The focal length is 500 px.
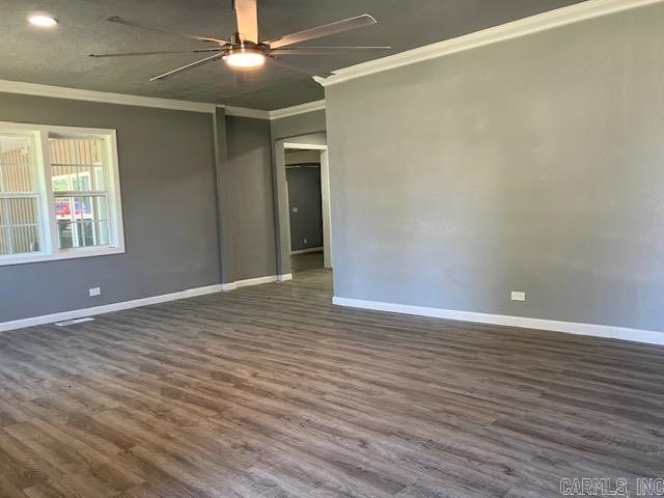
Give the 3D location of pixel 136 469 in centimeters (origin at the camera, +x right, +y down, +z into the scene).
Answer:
(-101, 114, 259)

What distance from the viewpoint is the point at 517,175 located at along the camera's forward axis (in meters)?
4.91

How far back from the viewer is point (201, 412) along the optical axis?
3.31m

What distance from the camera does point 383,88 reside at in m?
5.80

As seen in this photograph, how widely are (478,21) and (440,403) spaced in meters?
3.38

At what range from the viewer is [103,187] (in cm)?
678

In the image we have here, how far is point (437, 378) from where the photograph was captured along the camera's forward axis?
3.73 m

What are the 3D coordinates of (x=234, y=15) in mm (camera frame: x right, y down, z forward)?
(-776, -1871, 4023)

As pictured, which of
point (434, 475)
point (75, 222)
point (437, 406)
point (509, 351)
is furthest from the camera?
point (75, 222)

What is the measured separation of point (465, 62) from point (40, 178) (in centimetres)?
509

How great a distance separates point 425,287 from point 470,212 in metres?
1.01

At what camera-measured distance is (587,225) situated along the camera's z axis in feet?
14.9

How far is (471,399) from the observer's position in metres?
3.29

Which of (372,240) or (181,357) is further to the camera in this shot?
(372,240)

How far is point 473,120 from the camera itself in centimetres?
514

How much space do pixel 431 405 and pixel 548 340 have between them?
1.83 meters

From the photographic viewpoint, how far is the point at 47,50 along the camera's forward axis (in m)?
4.71

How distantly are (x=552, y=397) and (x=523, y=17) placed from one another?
3.32m

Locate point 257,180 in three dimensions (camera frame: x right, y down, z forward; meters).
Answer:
(-1.25, -1.17, 8.51)

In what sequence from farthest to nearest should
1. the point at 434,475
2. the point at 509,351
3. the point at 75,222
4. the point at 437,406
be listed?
the point at 75,222
the point at 509,351
the point at 437,406
the point at 434,475

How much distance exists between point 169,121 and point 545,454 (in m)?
6.52

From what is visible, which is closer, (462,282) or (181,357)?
(181,357)

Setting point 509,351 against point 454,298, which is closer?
point 509,351
